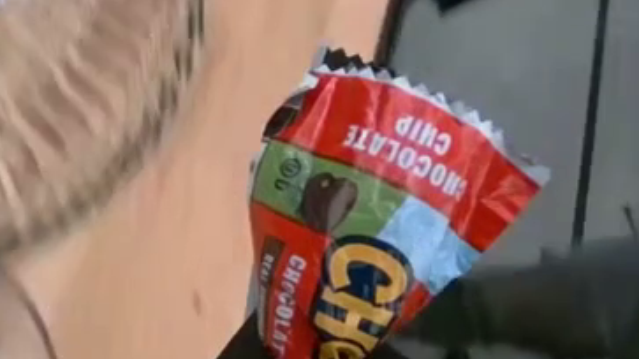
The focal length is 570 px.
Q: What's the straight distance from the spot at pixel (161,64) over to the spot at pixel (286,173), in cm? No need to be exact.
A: 25 centimetres.
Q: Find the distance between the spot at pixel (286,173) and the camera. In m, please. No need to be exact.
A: 0.08 metres.
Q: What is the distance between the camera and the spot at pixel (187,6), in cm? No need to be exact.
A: 32 centimetres.
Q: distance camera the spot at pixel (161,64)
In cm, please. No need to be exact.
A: 31 centimetres.
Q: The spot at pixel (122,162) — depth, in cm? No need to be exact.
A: 28 centimetres.
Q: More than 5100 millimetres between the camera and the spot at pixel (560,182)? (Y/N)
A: N.
